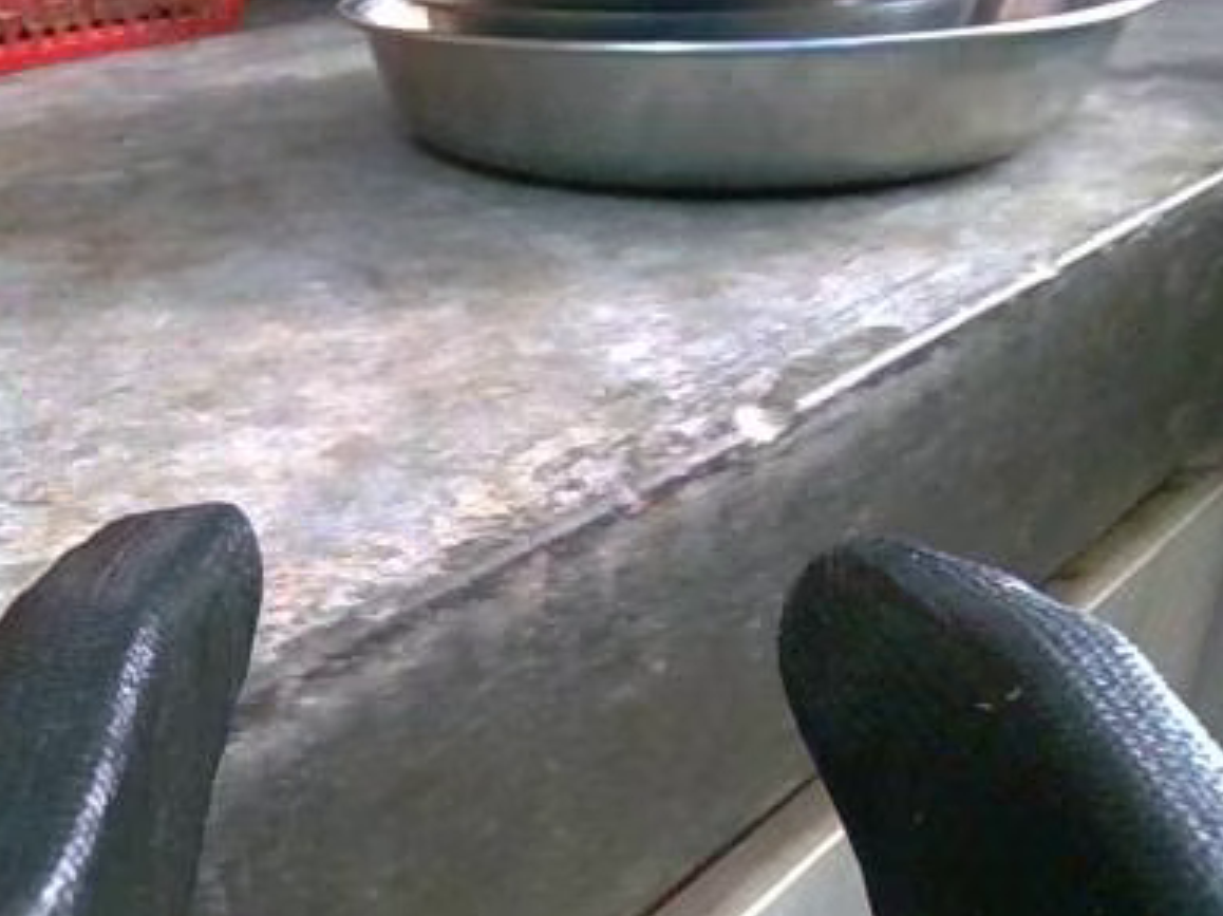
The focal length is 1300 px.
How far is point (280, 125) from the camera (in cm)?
34.7
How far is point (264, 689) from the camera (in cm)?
13.0
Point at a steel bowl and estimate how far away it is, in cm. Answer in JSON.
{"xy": [761, 115], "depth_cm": 24.0}
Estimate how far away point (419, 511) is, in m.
0.153
